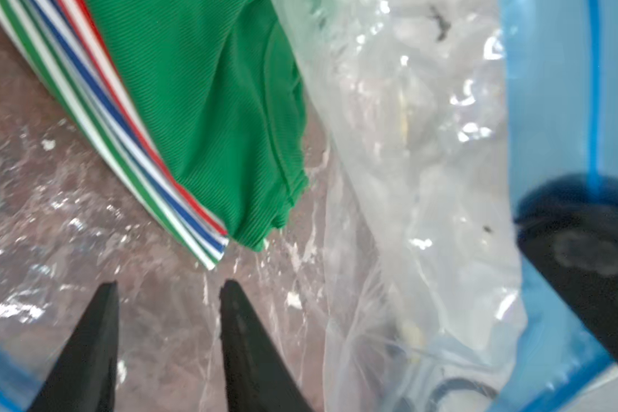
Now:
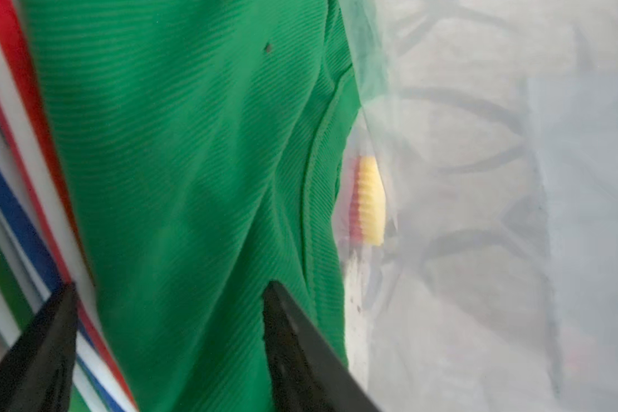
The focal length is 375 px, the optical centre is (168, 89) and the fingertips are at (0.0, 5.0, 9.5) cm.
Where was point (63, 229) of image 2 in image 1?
[109, 70]
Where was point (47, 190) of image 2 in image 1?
[98, 52]
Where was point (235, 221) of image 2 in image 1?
[208, 56]
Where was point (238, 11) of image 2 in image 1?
out of view
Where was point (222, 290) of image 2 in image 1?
[207, 96]
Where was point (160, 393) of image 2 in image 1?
[179, 157]
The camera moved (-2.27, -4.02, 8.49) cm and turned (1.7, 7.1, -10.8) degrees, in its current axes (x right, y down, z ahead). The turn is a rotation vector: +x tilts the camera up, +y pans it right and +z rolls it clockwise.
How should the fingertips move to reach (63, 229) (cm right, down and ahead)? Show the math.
Match in image 1: (109, 70)
Lens distortion: small
Without the rotation = (109, 70) rotated by (-1.7, -7.1, 10.8) degrees = (64, 65)
Parallax in y = 65 - 229 = -164 px
Pixels from centre = 65 - 89 = -24 px
Depth = (focal length * move down - pixels from centre * move ahead) / parallax = (375 * (-4.02) - (-24) * 8.49) / (-164) = (-1507.5 - (-203.76)) / (-164) = -1303.74 / (-164) = 7.9 cm
Right of the camera: about -2.2 cm
Down from the camera: about 2.8 cm
Offset = (right, down, depth) - fingertips = (-2.2, 2.8, 7.9) - (0.0, 5.0, 9.5) = (-2.2, -2.2, -1.6) cm
Between the fingers? no
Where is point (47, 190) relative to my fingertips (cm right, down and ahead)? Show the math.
Match in image 1: (98, 52)
Lens distortion: small, but non-square pixels can throw off triangulation
Depth by eye: about 8.4 cm
Right of the camera: about -2.7 cm
Down from the camera: about 2.1 cm
Offset = (right, down, depth) - fingertips = (-2.7, 2.1, 8.4) - (0.0, 5.0, 9.5) = (-2.7, -2.9, -1.1) cm
Between the fingers? no
